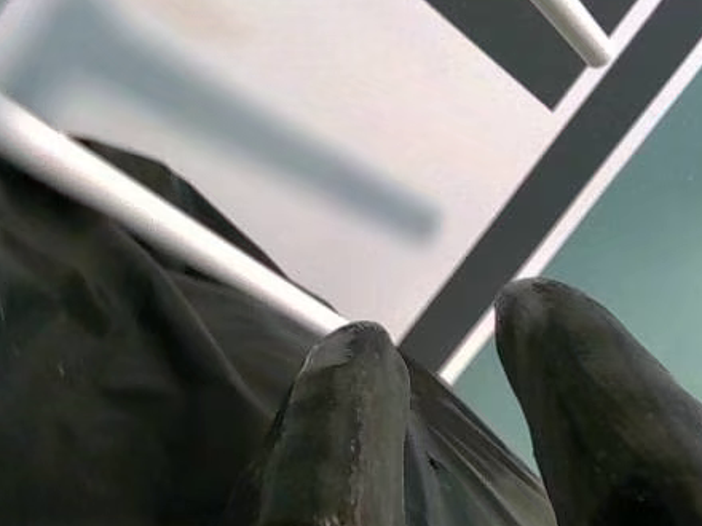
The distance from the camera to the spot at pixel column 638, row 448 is 6.0cm.
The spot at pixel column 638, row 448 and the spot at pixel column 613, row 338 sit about 1.7cm from each other.
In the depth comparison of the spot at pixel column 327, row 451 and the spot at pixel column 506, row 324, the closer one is the spot at pixel column 327, row 451.
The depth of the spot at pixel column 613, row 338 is 7.5cm.
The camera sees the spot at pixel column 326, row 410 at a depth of 7.1cm.
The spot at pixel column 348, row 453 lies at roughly 6.6cm from the camera.
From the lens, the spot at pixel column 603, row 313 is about 8.3cm away.
